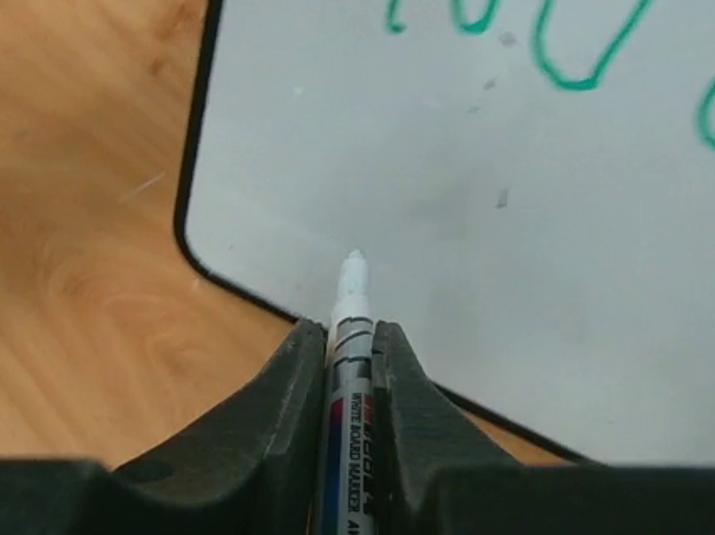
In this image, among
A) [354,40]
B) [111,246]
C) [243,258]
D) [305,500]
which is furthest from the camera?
[111,246]

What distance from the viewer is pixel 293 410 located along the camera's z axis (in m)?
0.099

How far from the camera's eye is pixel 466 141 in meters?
0.215

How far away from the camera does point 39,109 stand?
13.18 inches

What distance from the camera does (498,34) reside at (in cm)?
19.6

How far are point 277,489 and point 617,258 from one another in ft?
0.534

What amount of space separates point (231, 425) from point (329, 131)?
0.152 metres

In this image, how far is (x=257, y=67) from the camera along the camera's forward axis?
22.9 centimetres

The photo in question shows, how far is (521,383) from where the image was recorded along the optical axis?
0.248 m

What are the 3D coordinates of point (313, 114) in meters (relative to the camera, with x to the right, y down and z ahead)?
(-0.014, -0.049, 0.229)

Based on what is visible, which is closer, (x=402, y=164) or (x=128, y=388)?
(x=402, y=164)

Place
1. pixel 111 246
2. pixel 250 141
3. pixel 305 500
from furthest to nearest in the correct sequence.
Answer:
1. pixel 111 246
2. pixel 250 141
3. pixel 305 500

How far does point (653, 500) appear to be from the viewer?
3.3 cm

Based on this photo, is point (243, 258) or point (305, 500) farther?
point (243, 258)

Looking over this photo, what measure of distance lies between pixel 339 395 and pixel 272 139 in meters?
0.135

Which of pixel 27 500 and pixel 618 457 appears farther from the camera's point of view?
pixel 618 457

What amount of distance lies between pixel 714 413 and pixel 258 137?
173 mm

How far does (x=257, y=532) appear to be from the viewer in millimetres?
69

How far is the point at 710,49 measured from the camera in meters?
0.178

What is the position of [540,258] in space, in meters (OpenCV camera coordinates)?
(0.057, -0.003, 0.224)

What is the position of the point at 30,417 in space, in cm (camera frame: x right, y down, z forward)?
(-12.4, 5.7, 28.0)

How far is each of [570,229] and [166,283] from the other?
0.169 metres

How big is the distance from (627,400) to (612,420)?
0.010 metres
